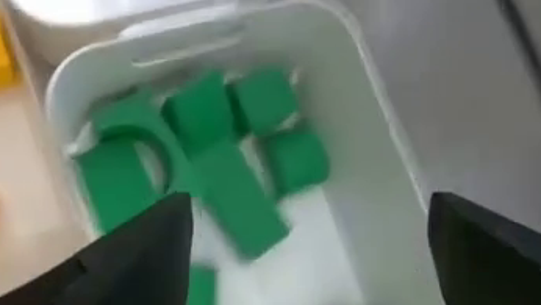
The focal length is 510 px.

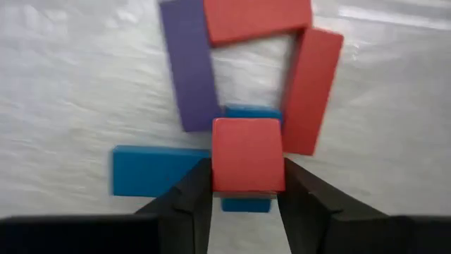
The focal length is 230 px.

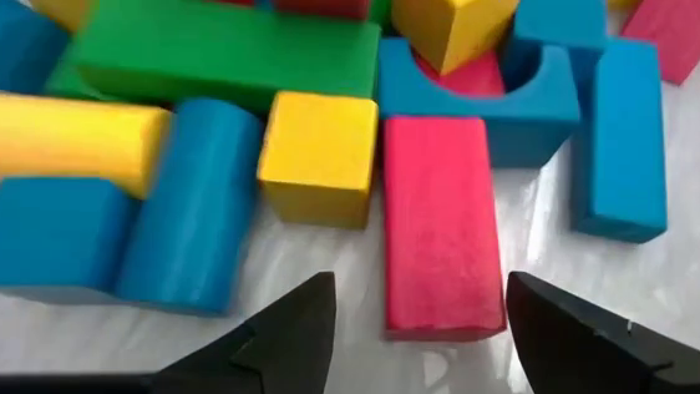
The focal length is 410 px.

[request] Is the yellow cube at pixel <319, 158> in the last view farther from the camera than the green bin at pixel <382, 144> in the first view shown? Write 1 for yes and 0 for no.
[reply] 0
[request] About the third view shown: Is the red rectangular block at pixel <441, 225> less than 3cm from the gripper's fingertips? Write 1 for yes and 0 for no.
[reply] 1
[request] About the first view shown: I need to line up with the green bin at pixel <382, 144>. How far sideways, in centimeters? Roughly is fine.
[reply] 4cm to the right
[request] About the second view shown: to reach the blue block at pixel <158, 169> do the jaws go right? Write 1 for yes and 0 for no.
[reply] 0
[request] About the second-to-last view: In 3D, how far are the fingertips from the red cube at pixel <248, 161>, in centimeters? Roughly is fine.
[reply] approximately 2cm
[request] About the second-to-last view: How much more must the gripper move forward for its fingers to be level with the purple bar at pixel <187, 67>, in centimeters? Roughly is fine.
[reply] approximately 4cm
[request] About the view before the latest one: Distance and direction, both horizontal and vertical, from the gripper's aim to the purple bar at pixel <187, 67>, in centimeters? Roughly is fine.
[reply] 3cm to the left; 4cm up
